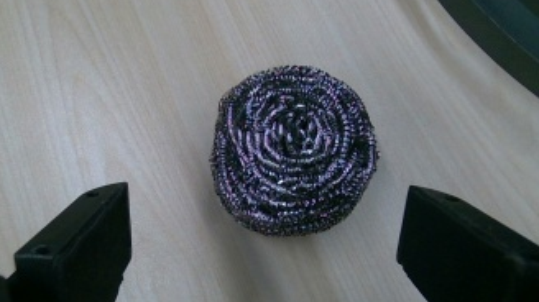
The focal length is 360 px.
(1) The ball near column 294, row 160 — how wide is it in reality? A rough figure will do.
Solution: 5 centimeters or so.
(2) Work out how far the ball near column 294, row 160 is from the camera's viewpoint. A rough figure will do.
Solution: Looks like 12 centimeters.
